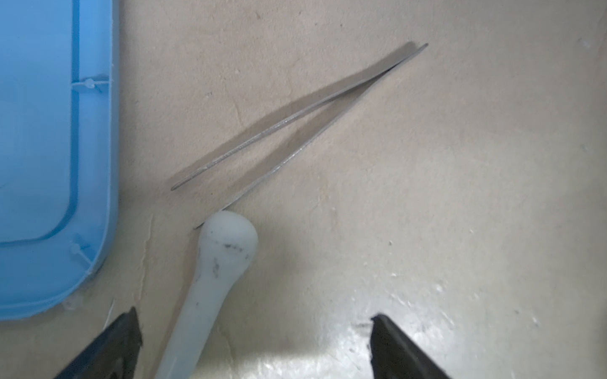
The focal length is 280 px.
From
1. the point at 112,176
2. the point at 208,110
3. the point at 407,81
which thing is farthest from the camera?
the point at 407,81

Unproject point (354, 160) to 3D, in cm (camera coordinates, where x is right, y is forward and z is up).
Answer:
(2.3, 14.6, 1.4)

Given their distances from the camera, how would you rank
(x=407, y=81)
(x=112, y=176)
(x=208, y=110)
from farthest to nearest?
(x=407, y=81) → (x=208, y=110) → (x=112, y=176)

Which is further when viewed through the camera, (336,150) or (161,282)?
(336,150)

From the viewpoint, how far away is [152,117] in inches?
4.92

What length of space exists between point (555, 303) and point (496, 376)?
0.145ft

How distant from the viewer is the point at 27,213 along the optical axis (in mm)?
107

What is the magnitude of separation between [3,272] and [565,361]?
10.32 inches

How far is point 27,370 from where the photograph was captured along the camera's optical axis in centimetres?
11.0

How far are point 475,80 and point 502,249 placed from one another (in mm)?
80

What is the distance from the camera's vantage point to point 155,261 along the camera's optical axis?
12.3cm

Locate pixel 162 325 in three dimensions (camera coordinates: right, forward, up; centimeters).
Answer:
(-6.5, 12.3, -5.8)

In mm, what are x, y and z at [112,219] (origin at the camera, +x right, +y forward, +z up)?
(-81, 109, -12)

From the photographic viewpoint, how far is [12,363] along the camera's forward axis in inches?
4.28

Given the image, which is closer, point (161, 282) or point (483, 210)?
point (161, 282)

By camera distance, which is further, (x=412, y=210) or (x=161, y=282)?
(x=412, y=210)

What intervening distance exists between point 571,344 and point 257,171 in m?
0.168

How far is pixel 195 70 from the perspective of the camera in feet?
0.428

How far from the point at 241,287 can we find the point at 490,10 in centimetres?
18.6

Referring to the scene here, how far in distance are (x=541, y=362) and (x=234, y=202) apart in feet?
0.527

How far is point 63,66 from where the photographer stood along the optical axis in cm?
11.2

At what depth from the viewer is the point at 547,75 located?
0.557 ft

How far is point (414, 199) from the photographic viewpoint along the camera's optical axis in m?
0.151
